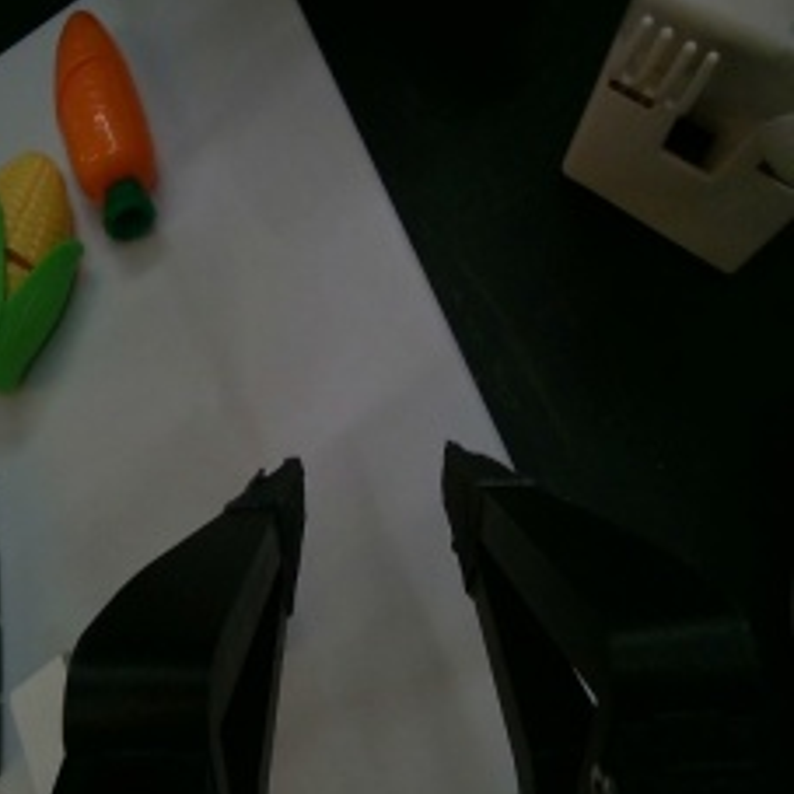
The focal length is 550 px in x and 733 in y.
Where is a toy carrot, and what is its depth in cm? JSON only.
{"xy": [99, 106], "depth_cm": 18.9}
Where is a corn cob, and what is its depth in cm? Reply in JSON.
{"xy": [5, 264], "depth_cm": 17.5}
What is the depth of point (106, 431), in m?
0.198
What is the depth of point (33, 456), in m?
0.200
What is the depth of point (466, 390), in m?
0.188
